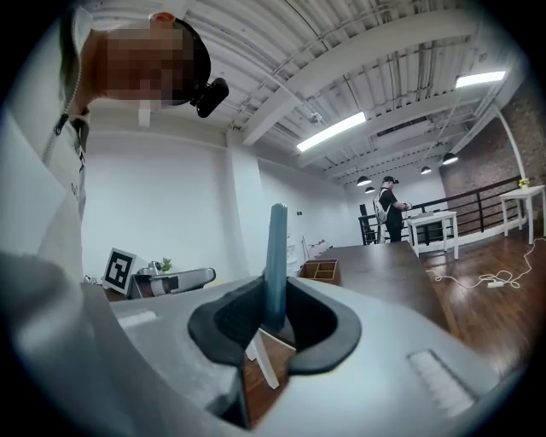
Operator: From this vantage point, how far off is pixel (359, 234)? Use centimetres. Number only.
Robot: 329.3
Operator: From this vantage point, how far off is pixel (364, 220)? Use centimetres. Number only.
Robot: 177.8
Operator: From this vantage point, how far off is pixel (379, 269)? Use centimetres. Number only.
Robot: 41.6
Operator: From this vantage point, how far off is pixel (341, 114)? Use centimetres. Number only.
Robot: 124.9
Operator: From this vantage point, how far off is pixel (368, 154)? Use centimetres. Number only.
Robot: 214.2
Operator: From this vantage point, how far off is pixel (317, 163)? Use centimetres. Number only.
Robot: 253.4
